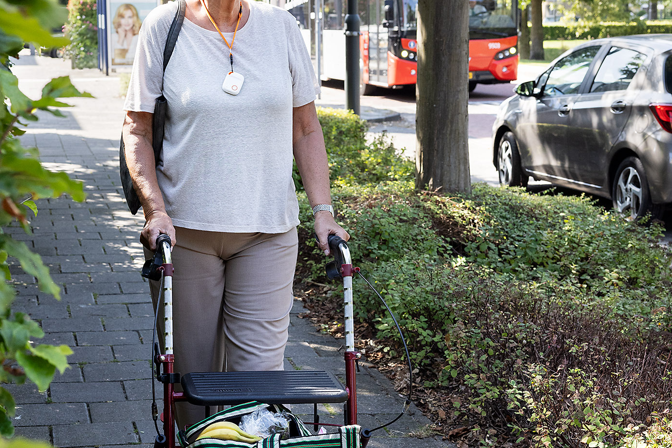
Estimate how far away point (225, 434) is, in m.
3.195
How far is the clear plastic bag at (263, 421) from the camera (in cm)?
333.0
